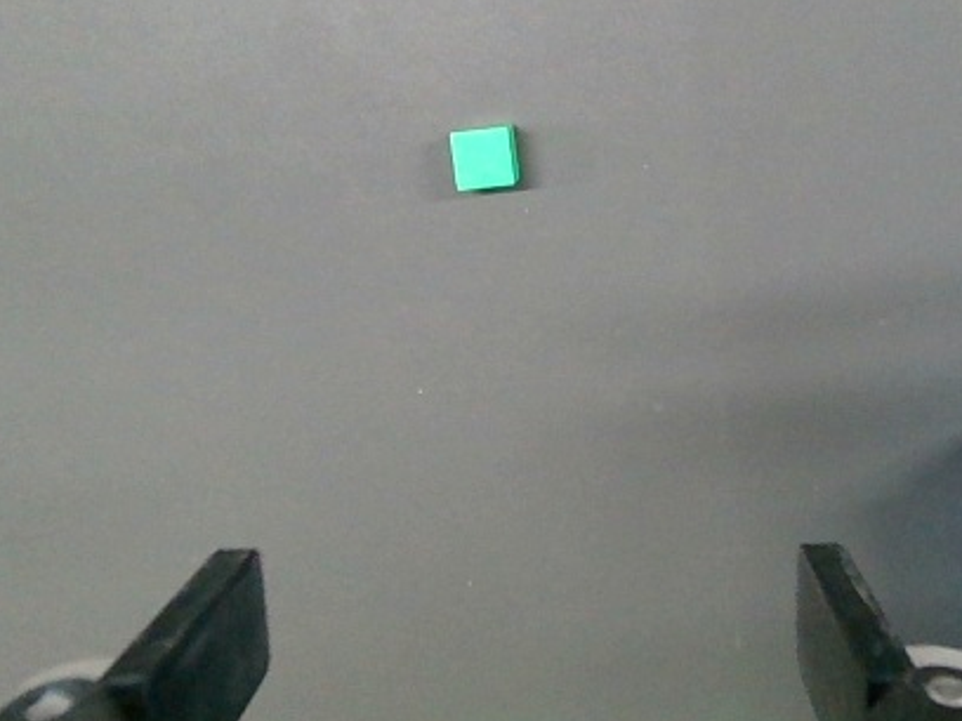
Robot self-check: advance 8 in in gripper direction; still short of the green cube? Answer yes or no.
Yes.
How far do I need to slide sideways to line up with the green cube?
Left: 2.1 in.
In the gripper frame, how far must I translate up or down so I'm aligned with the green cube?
Up: 3.4 in.
